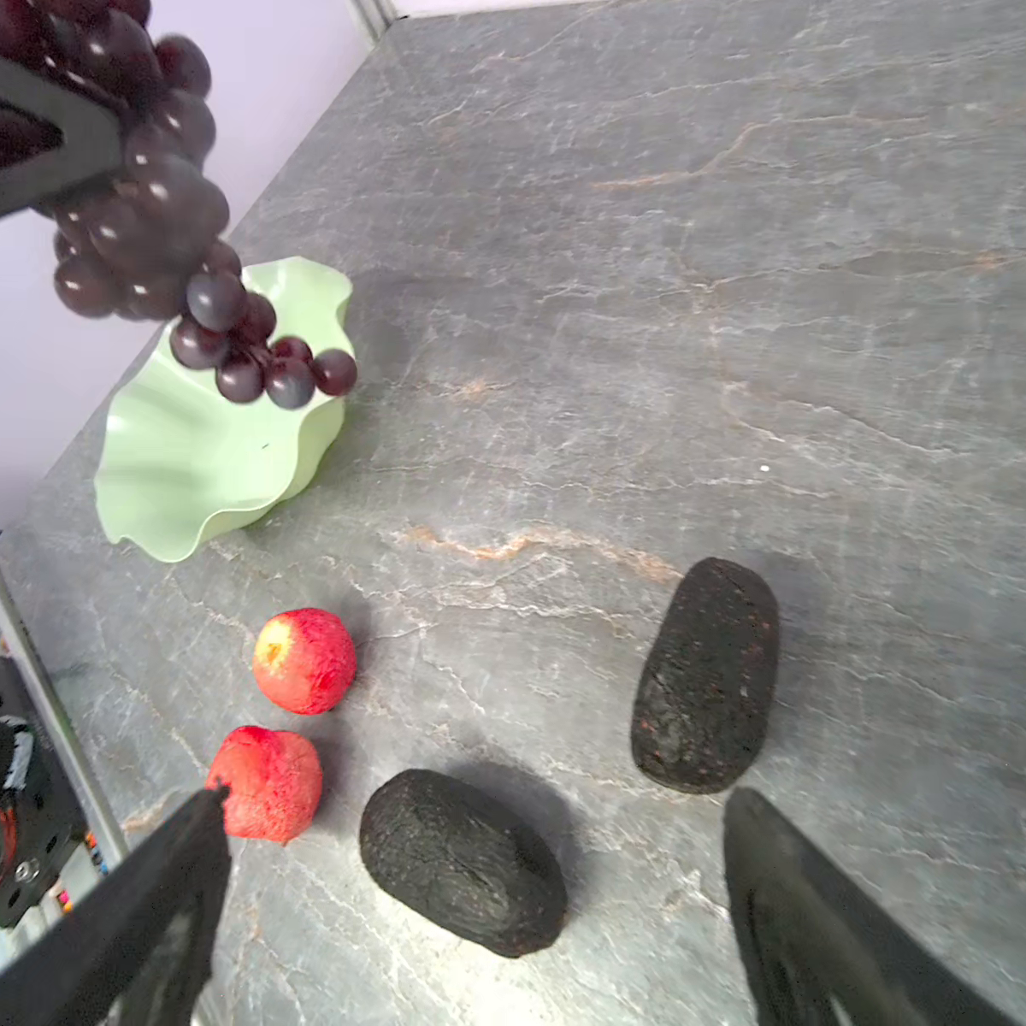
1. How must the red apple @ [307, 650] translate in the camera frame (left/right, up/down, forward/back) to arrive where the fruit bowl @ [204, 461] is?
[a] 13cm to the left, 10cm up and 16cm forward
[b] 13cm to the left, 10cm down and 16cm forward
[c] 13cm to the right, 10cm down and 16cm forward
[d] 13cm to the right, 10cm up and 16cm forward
[a] 13cm to the left, 10cm up and 16cm forward
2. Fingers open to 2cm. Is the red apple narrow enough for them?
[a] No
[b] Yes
[a] No
